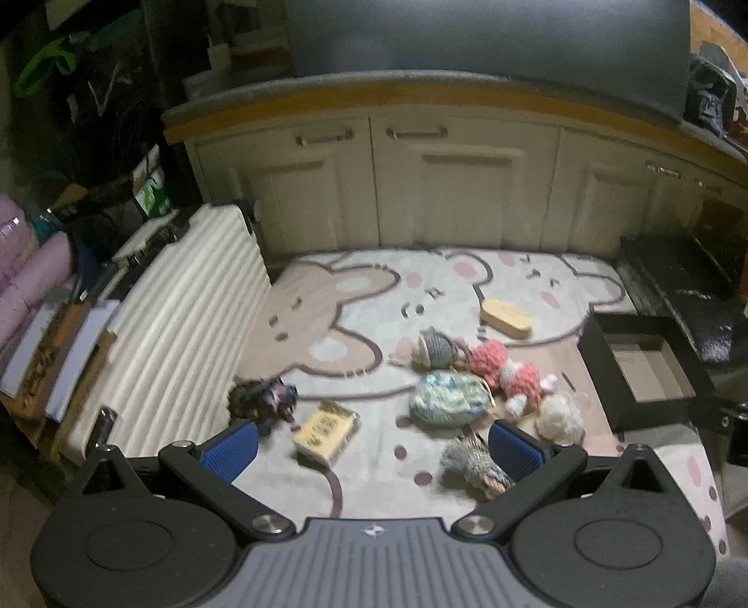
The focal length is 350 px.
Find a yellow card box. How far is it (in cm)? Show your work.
Position in the image: (325, 430)
Edges: (306, 418), (346, 446)
Size in the image = sqrt((346 - 306)^2 + (446 - 418)^2) = 49 px
Actual size: about 6.0 cm
Distance = focal length * actual size / size in the image = 350 * 6.0 / 49 = 42.9 cm
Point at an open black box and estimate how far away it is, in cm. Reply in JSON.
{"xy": [645, 374], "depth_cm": 44.4}
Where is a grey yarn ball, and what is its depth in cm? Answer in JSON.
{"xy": [432, 348], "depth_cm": 46.7}
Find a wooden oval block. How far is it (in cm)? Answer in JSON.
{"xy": [505, 315], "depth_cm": 52.9}
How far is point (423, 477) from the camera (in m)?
0.377
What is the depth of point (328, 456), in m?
0.385
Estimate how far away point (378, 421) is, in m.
0.441
